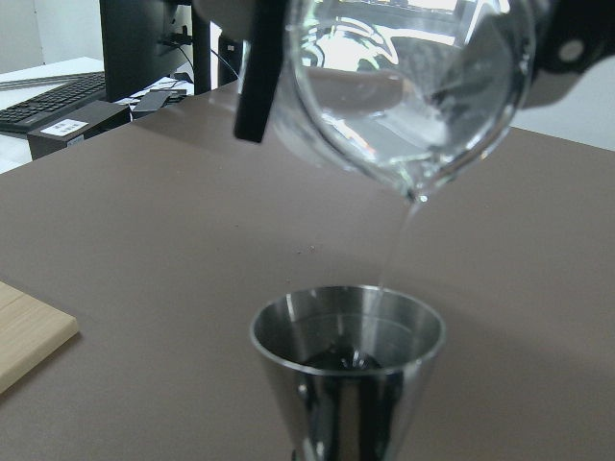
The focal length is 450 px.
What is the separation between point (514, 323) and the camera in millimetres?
499

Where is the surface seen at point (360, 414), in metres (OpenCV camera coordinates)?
(0.026, 0.090, 0.222)

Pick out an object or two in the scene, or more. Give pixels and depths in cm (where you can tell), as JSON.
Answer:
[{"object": "steel jigger", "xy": [347, 360], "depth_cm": 20.5}, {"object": "thin stream", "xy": [395, 251], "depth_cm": 59.0}, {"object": "tilted glass", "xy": [414, 97]}]

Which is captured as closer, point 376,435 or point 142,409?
point 376,435

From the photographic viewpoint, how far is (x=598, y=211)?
0.77 metres

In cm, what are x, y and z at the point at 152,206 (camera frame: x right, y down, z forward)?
(-21.1, -3.7, 60.5)

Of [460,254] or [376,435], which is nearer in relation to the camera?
[376,435]

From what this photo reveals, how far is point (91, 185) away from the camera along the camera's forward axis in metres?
0.63

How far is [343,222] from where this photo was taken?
0.63m

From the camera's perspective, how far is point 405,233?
630mm

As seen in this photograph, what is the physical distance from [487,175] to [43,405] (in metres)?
0.78

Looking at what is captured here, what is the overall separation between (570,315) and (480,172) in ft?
1.29

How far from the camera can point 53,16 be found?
6.385 ft

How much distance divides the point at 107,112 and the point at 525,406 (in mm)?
927

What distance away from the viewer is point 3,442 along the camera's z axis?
1.042 ft

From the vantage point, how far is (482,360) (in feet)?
1.46

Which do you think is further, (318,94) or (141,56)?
(141,56)

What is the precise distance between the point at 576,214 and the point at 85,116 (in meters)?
0.95
